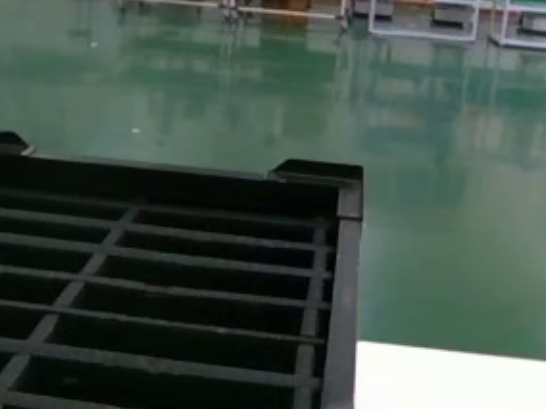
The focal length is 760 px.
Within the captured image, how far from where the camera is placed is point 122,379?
38.0 centimetres

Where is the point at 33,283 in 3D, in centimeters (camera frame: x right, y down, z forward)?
(-14.2, 4.6, 45.4)

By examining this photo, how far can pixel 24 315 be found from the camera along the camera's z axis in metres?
0.421

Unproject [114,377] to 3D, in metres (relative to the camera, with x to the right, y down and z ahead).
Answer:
(-0.078, 0.085, 0.381)

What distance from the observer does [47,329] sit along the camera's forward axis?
0.406 metres

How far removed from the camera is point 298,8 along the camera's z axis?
592.5 cm

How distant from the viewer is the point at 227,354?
40.7cm

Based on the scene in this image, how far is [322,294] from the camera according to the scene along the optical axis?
46.0cm

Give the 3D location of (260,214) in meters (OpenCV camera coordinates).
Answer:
(-0.009, 0.006, 0.564)

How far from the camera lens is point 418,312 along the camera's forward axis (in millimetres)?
2237

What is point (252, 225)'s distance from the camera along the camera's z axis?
0.552 meters

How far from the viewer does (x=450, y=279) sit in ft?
8.036
